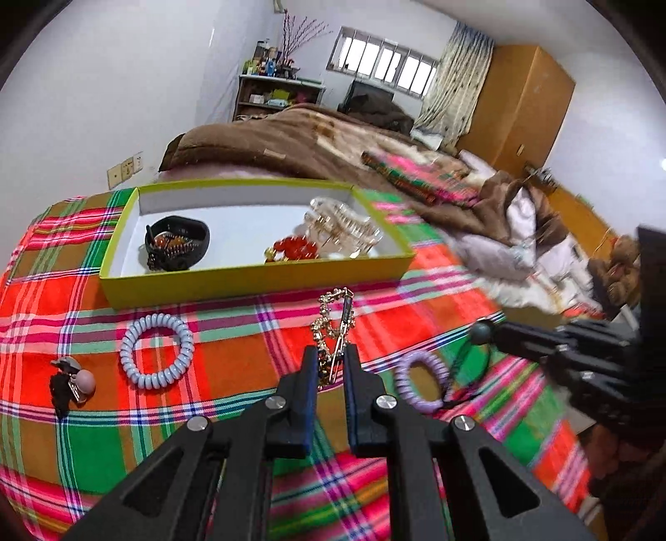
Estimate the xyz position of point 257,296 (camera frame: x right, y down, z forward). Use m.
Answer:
(-0.055, 0.008, 0.195)

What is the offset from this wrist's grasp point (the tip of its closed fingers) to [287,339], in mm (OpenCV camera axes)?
(-29, 2, 45)

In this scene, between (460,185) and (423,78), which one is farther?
(423,78)

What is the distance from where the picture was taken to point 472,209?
77.9 cm

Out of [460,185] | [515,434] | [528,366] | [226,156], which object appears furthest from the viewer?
[460,185]

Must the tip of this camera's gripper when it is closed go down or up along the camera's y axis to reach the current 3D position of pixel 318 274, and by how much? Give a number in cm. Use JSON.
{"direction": "up", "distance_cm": 4.4}

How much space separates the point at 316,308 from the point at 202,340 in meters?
0.09

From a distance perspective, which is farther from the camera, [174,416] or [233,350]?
[233,350]

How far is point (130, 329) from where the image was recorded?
13.1 cm

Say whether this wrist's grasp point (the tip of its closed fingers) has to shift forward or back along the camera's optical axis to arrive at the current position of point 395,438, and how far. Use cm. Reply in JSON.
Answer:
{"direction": "back", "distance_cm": 6.8}

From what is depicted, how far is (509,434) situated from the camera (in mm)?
154

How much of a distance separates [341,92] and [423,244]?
2420 mm

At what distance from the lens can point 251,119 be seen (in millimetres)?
1822

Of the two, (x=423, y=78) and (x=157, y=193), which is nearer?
(x=157, y=193)

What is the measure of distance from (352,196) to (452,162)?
3.390 ft

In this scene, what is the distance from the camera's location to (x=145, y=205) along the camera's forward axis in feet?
0.73

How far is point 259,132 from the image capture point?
44.7 centimetres

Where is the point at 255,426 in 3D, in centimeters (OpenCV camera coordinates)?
(-2.2, 4.2, 6.7)

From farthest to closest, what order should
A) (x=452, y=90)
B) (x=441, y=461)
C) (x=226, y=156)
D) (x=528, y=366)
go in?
(x=452, y=90), (x=226, y=156), (x=528, y=366), (x=441, y=461)

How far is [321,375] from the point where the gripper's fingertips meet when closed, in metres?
0.01

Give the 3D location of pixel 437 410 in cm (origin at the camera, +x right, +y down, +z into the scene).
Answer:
(8.0, 9.2, 16.1)

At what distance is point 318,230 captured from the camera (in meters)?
0.25

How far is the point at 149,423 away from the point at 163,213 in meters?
0.22

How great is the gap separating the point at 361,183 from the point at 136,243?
50.8cm

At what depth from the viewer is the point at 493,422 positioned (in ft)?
0.53

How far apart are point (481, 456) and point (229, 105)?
2.31 m

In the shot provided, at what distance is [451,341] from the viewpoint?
21.6 centimetres
